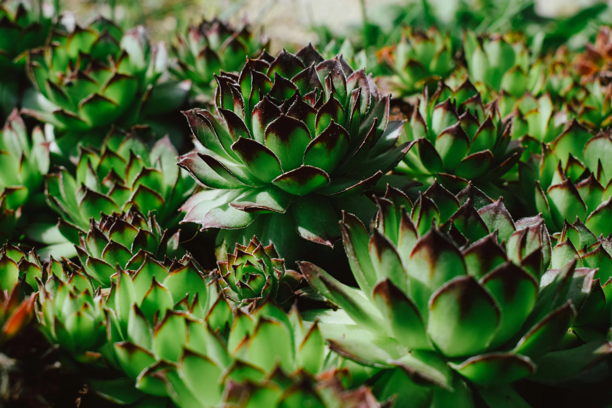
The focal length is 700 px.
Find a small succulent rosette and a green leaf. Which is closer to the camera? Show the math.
Small succulent rosette: at (99, 82), depth ≈ 34.1 cm
Green leaf: at (432, 268), depth ≈ 21.8 cm
Depths: 21.8 < 34.1
Closer: green leaf
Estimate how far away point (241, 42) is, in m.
0.365
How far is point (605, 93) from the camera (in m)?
0.354
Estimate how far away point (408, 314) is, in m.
0.215
